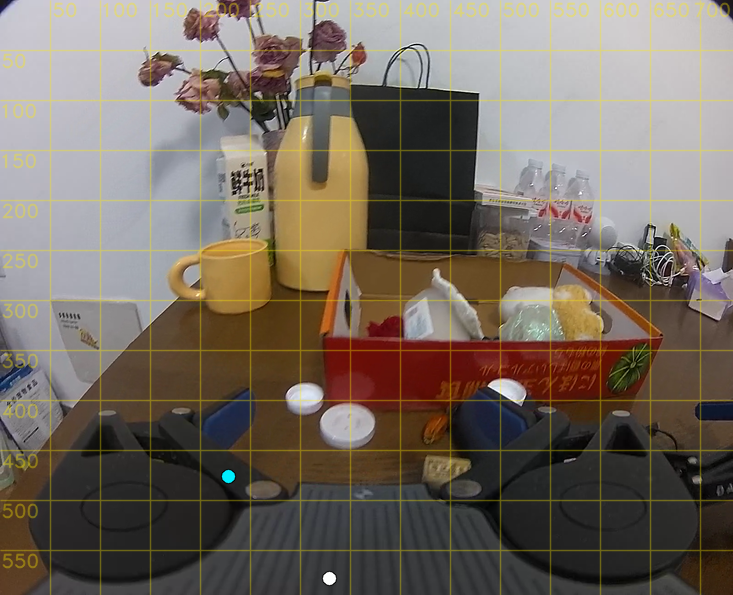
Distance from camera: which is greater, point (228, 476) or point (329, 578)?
Point (228, 476) is further away.
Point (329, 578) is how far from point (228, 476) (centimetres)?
Looks like 3.4 centimetres.
